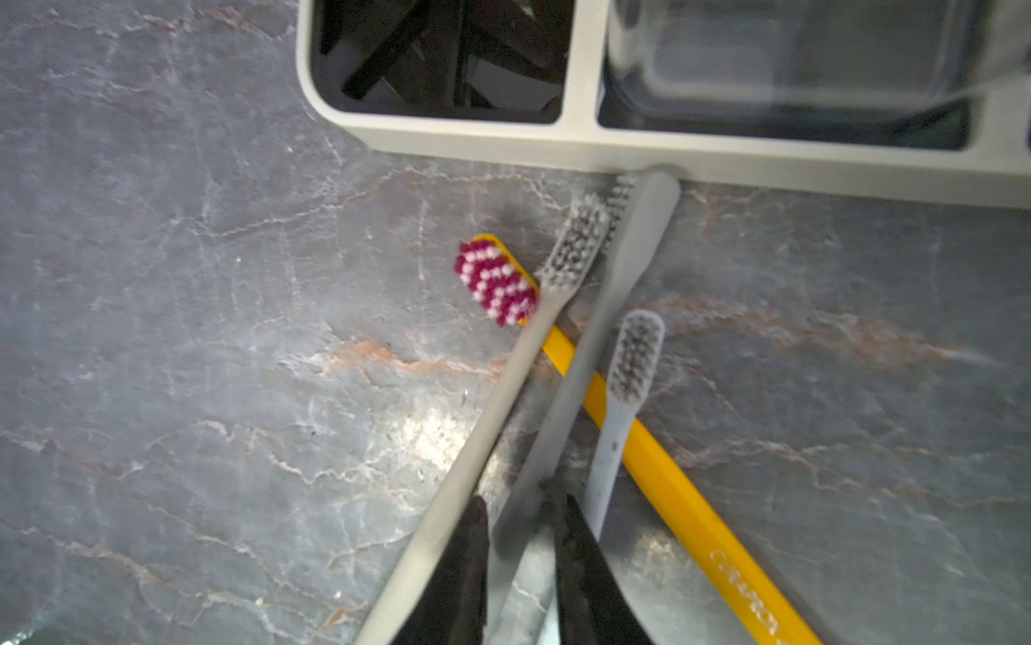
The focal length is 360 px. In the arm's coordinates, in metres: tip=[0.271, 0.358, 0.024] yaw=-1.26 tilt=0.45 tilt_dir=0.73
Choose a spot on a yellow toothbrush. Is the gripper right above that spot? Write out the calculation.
Yellow toothbrush: at (749, 592)
Going straight down, the gripper lands at: (523, 507)
Offset right in the image ≈ 0.059 m
Offset up in the image ≈ -0.016 m
Image right, in the arm's axes = (cos(yaw), sin(yaw)) = (cos(-1.26), sin(-1.26)) = (0.306, -0.952)
Image up, in the arm's axes = (-sin(yaw), cos(yaw)) = (0.952, 0.306)
Move = offset right × image right + offset up × image up = 0.059 × (0.306, -0.952) + (-0.016) × (0.952, 0.306) = (0.003, -0.061) m
New position = tip + move = (0.271, 0.358) + (0.003, -0.061) = (0.274, 0.297) m
Distance to move = √(0.003² + (-0.061)²) = 0.061 m
Lined up (within 0.02 m)? 0.061 ≥ 0.02, so no
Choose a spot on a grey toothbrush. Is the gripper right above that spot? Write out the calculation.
Grey toothbrush: at (656, 191)
Going straight down, the gripper lands at: (523, 507)
Offset right in the image ≈ 0.033 m
Offset up in the image ≈ 0.080 m
Image right, in the arm's axes = (cos(yaw), sin(yaw)) = (cos(-1.26), sin(-1.26)) = (0.306, -0.952)
Image up, in the arm's axes = (-sin(yaw), cos(yaw)) = (0.952, 0.306)
Move = offset right × image right + offset up × image up = 0.033 × (0.306, -0.952) + 0.080 × (0.952, 0.306) = (0.086, -0.007) m
New position = tip + move = (0.271, 0.358) + (0.086, -0.007) = (0.357, 0.351) m
Distance to move = √(0.086² + (-0.007)²) = 0.086 m
Lined up (within 0.02 m)? 0.086 ≥ 0.02, so no
